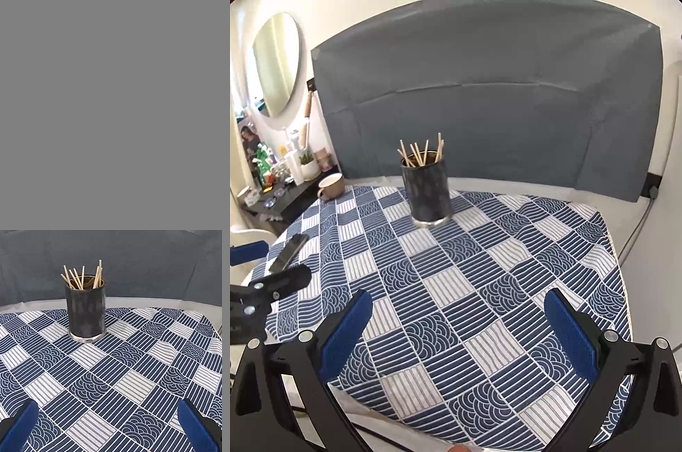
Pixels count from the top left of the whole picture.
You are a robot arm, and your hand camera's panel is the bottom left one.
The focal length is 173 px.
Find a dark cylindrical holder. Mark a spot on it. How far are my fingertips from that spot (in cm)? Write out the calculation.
Where the fingertips would meet: pixel (107, 396), depth ≈ 13.1 cm
Dark cylindrical holder: pixel (85, 309), depth ≈ 41.9 cm
Forward = object depth - fingertip depth = 41.9 - 13.1 = 28.8 cm
Right of the fingertips ≈ -5.4 cm
Down from the fingertips ≈ -14.1 cm
Distance = √(forward² + right² + down²) = √(28.8² + (-5.4)² + (-14.1)²) = 32.5 cm
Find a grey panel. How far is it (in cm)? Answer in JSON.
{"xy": [102, 239], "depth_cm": 49.2}
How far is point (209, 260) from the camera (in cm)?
53.8
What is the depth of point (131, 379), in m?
0.406
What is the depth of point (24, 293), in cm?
61.5
